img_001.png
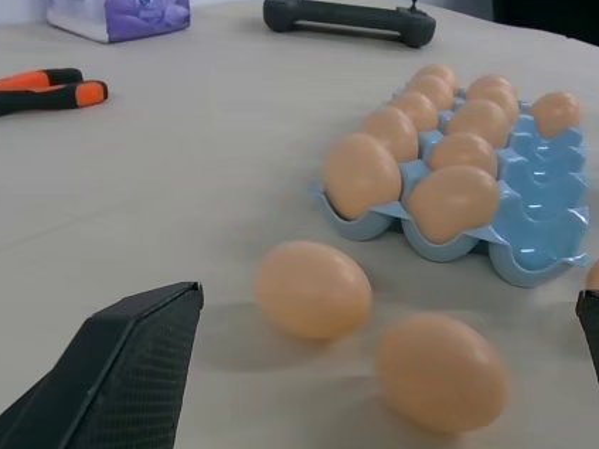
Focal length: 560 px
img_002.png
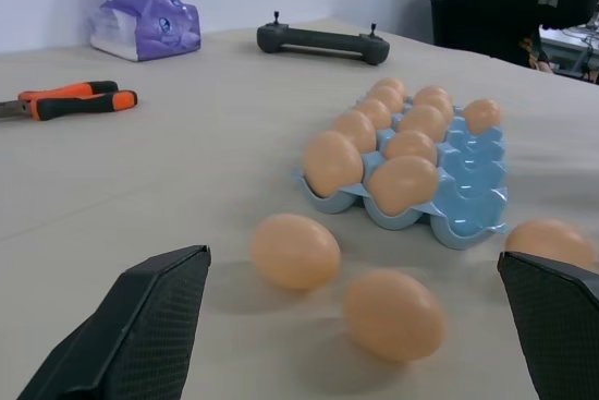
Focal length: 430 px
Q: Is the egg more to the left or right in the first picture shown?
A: right
